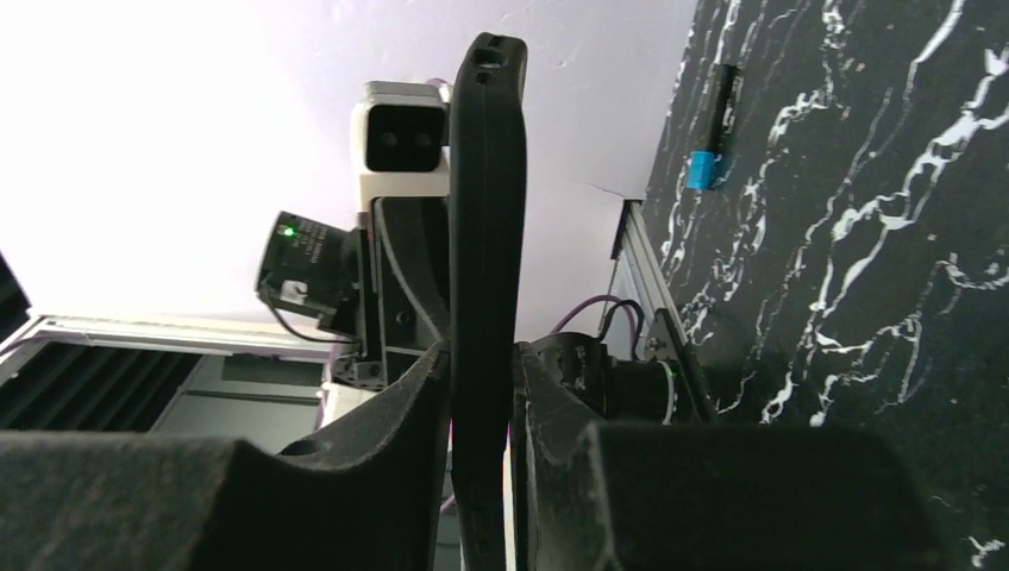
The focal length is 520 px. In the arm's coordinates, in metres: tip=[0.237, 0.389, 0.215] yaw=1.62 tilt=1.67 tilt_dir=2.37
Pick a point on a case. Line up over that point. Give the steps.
Case: at (486, 179)
Going straight down, the gripper lands: right of the picture
Offset right in the picture ≈ 0.042 m (measured parallel to the ground, though from here the point appears left of the landing spot)
Offset up in the picture ≈ -0.047 m
Picture right, in the arm's axes = (cos(yaw), sin(yaw)) = (cos(1.62), sin(1.62)) = (-0.049, 0.999)
Picture up, in the arm's axes = (-sin(yaw), cos(yaw)) = (-0.999, -0.049)
Move = offset right × picture right + offset up × picture up = 0.042 × (-0.049, 0.999) + (-0.047) × (-0.999, -0.049) = (0.045, 0.044) m
New position = tip + move = (0.237, 0.389) + (0.045, 0.044) = (0.282, 0.433) m
Distance to move = √(0.045² + 0.044²) = 0.063 m
Already lined up (within 0.02 m)? 0.063 ≥ 0.02, so no
